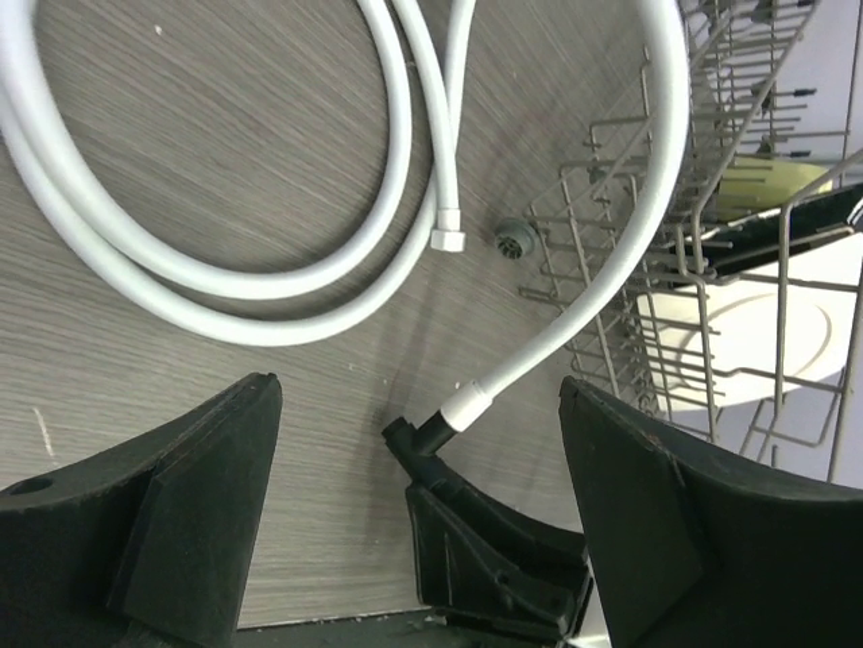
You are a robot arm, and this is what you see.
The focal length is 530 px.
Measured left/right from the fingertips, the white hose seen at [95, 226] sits fourteen centimetres left.
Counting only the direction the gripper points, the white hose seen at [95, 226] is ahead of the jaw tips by nine centimetres.
